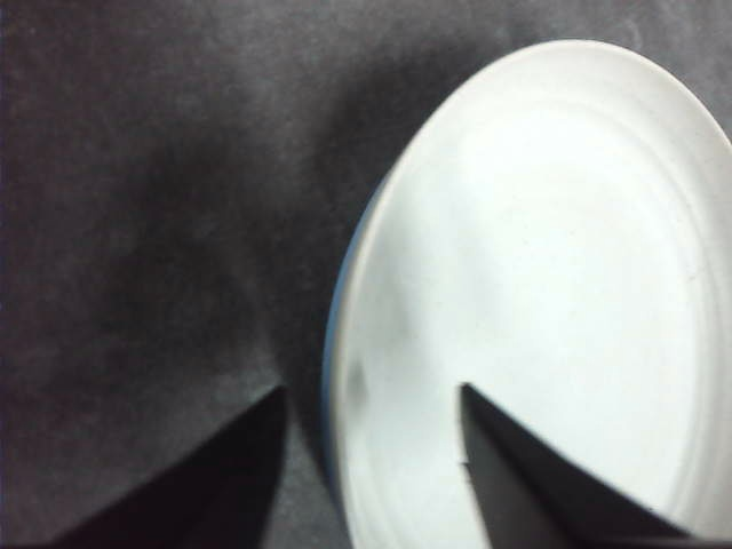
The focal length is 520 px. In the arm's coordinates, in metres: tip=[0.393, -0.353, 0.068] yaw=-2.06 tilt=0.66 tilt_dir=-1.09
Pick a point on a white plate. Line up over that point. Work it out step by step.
White plate: pixel (539, 286)
Where the gripper would land: (346, 395)
Gap right in the image ≈ 0.076 m
Gap up in the image ≈ 0.035 m
Image right, in the arm's axes = (cos(yaw), sin(yaw)) = (cos(-2.06), sin(-2.06)) = (-0.470, -0.883)
Image up, in the arm's axes = (-sin(yaw), cos(yaw)) = (0.883, -0.470)
Move = gap right × image right + gap up × image up = 0.076 × (-0.470, -0.883) + 0.035 × (0.883, -0.470) = (-0.005, -0.084) m
Goal = tip + move = (0.393, -0.353) + (-0.005, -0.084) = (0.388, -0.437) m
Length of the move = √((-0.005)² + (-0.084)²) = 0.084 m
Lined up before moving (within 0.02 m)? 0.084 ≥ 0.02, so no
